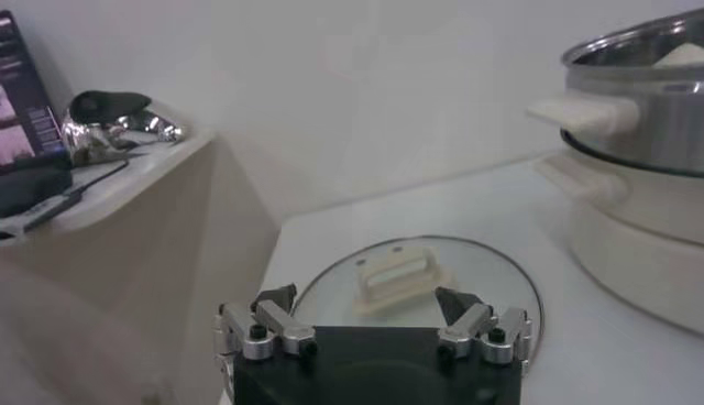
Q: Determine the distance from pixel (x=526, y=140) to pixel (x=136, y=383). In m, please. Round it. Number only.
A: 1.07
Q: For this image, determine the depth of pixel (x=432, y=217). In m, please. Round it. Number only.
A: 0.57
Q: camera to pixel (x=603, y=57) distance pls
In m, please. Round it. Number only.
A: 0.37
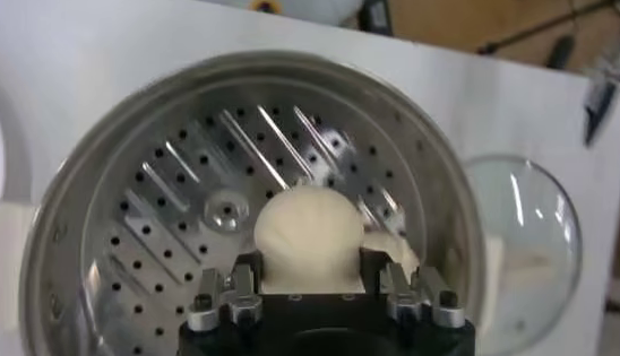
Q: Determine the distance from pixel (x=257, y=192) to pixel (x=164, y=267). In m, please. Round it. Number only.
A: 0.09
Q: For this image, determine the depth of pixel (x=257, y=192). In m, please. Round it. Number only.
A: 0.30
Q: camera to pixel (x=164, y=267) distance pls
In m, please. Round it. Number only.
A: 0.29
